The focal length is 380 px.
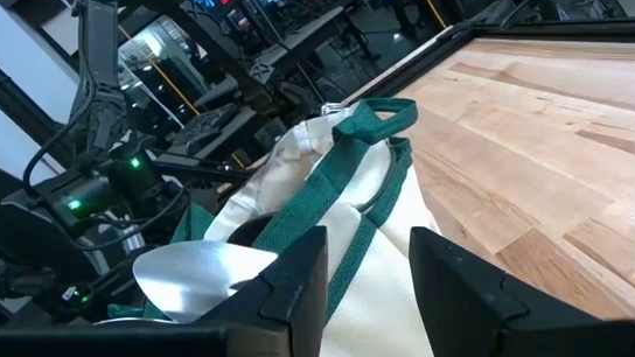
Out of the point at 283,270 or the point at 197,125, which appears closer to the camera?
the point at 283,270

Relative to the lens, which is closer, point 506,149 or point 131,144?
point 506,149

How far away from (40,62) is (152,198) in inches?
137.16

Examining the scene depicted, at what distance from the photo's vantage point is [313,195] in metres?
0.202

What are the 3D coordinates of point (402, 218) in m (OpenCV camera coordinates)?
(0.048, 0.023, 0.212)

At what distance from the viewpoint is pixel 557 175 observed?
31.3 cm

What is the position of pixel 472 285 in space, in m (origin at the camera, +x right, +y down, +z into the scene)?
(0.028, 0.020, 0.068)

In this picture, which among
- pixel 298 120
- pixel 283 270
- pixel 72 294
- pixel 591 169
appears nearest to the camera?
pixel 283 270

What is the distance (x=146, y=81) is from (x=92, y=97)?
3304mm

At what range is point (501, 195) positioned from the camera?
13.16 inches

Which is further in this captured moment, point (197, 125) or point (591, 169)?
point (197, 125)

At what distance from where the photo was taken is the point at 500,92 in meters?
0.477

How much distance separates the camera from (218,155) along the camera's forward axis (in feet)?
3.691

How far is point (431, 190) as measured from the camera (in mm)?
403

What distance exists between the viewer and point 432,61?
0.720 metres

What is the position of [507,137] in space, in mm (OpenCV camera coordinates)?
(203, -44, 394)

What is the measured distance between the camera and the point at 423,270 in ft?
0.297

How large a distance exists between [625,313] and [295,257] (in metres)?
0.226

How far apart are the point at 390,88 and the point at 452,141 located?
1.019ft

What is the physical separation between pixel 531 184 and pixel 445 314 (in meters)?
0.292

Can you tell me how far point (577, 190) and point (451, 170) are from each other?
5.37 inches

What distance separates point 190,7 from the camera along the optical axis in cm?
60.9

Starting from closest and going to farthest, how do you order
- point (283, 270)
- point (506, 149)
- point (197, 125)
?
1. point (283, 270)
2. point (506, 149)
3. point (197, 125)
